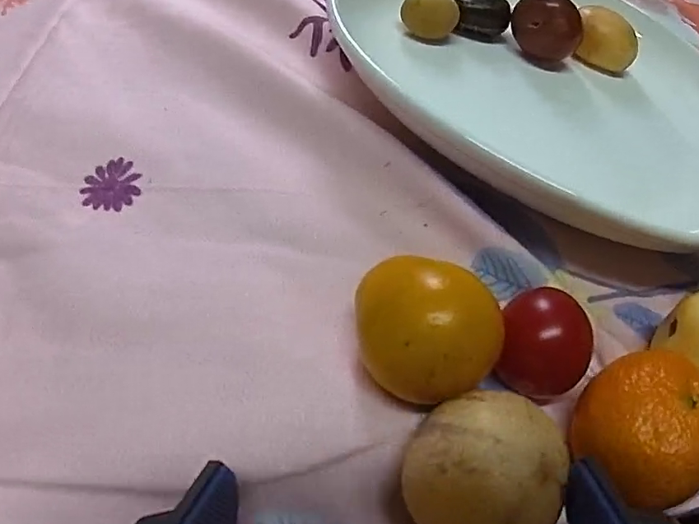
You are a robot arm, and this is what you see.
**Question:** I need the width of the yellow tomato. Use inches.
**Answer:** ~1.5 in

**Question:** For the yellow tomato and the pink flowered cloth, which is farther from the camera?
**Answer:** the pink flowered cloth

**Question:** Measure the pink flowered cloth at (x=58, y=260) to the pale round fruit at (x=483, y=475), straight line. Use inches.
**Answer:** ~5.8 in

